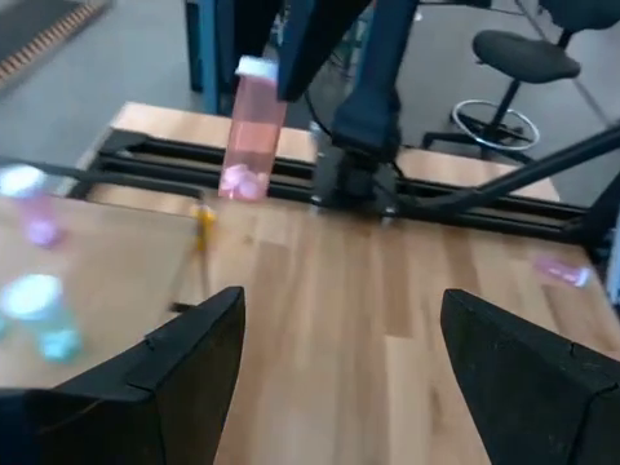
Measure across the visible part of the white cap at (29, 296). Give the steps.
Actual size ≈ 2.5 cm
Endpoints: (29, 275), (29, 319)
Size in pixels = 319 − 275 = 44 px
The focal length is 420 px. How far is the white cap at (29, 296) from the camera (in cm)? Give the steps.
Distance from the camera = focal length × actual size / size in pixels = 420 × 2.5 / 44 = 23.9 cm
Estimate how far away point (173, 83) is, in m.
2.32
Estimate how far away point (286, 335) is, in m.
0.47
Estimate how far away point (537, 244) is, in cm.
61.6
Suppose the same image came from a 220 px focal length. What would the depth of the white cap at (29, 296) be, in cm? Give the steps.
Distance from the camera = focal length × actual size / size in pixels = 220 × 2.5 / 44 = 12.5 cm
